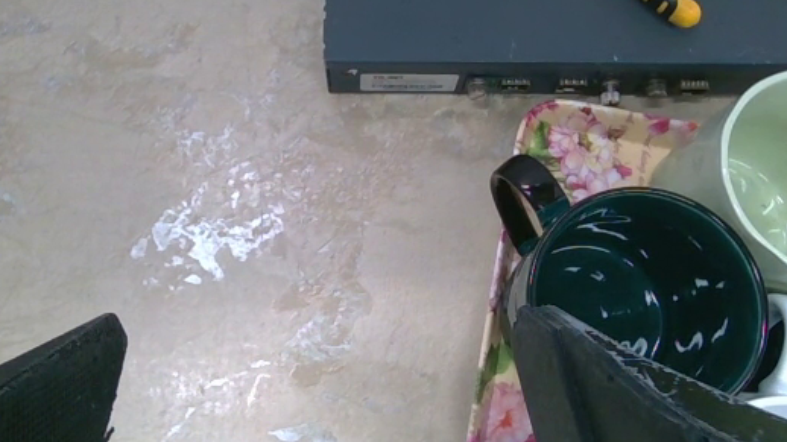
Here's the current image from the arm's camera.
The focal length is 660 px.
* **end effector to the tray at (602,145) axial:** 7.0 in
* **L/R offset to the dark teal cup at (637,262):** 5.3 in to the right
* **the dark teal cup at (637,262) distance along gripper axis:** 4.1 in
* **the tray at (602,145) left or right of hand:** Right
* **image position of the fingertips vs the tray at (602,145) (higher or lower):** Lower
